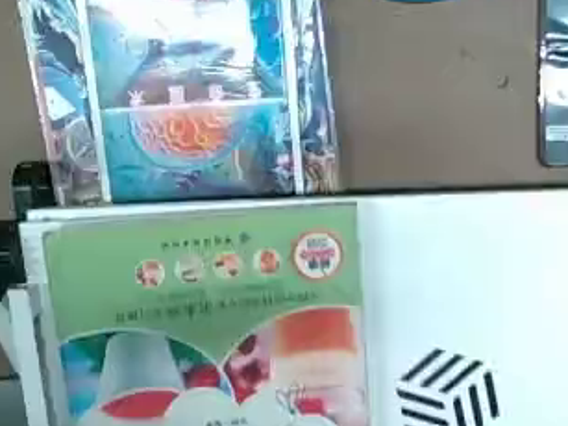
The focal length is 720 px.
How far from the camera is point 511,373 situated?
0.426 meters

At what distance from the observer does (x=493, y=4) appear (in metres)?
0.501

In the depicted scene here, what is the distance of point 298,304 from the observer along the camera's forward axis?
16.16 inches

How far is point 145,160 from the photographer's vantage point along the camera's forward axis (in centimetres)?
51.6

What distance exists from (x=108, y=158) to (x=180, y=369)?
170 mm

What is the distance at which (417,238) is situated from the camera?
1.377ft

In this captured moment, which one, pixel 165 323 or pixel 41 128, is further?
pixel 41 128

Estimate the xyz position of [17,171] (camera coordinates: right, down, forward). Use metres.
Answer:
(-0.186, -0.029, 0.533)

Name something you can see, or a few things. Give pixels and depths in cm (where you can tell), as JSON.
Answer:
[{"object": "clear plastic bag", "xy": [50, 36]}, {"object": "book", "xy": [219, 386], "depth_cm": 41.6}, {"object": "blue-pictured leaflet", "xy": [189, 54], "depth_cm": 50.9}]

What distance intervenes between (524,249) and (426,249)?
0.191 feet

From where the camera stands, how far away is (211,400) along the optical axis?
1.374 feet

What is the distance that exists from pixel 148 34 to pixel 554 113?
28.8 centimetres

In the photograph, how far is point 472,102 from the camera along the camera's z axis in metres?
0.514

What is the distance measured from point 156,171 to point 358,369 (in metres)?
0.205

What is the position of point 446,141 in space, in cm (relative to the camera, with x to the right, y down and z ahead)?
(12.0, -5.2, 52.1)

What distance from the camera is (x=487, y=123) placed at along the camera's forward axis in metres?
0.515

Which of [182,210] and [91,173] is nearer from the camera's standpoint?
[182,210]

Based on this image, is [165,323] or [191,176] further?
[191,176]
